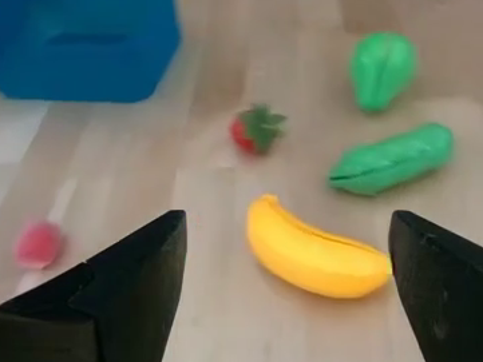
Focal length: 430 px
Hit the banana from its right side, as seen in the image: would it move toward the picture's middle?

yes

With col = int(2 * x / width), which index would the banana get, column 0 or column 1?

column 1

